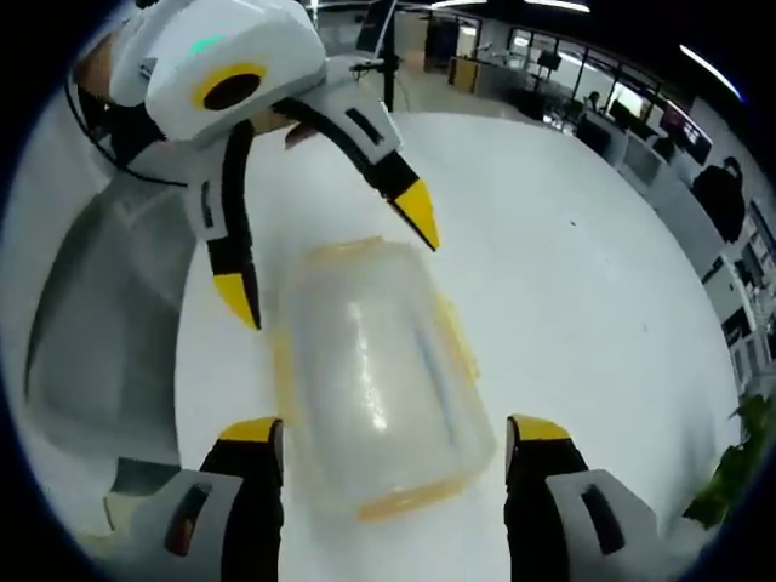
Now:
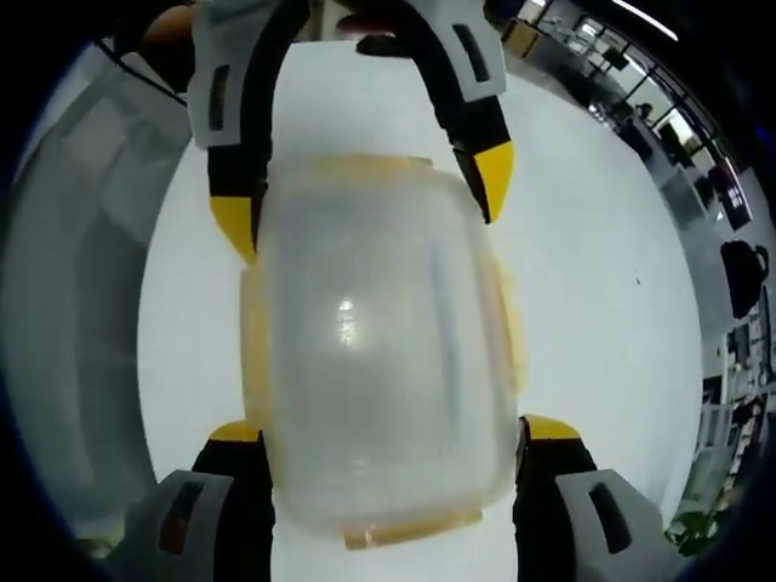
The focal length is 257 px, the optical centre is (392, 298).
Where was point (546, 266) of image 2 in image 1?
[459, 224]
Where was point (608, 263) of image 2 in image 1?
[529, 214]
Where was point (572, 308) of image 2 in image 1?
[491, 245]
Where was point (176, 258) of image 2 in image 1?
hidden
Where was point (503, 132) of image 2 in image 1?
moved
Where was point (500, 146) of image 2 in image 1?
moved
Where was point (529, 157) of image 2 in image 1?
[442, 166]
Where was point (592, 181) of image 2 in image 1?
[508, 166]
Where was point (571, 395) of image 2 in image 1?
[512, 303]
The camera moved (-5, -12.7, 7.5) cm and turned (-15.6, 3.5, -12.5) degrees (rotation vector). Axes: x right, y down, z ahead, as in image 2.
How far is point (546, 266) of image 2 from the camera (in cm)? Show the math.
Same point in image 1: (459, 224)
Lens distortion: too large to triangulate
Depth by eye: about 20.9 cm
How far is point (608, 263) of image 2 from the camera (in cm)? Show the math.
Same point in image 1: (529, 214)
Lens distortion: too large to triangulate
Depth by eye: about 23.7 cm
